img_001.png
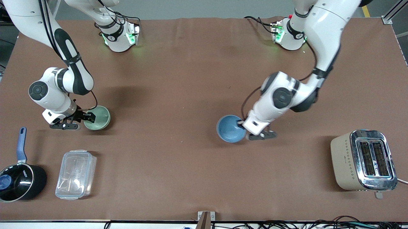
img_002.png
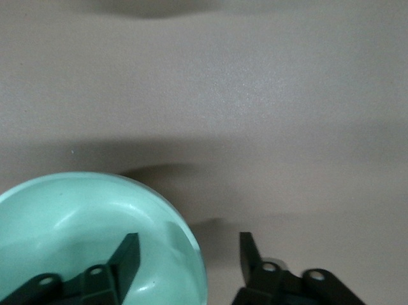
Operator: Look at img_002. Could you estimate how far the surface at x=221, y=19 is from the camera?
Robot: 6.6 inches
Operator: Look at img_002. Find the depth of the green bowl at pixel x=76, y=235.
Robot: 6.6 inches
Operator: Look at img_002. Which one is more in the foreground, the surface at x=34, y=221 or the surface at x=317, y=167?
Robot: the surface at x=34, y=221
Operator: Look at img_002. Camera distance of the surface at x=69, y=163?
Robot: 6.8 inches
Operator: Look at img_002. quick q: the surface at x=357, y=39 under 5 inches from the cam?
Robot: no
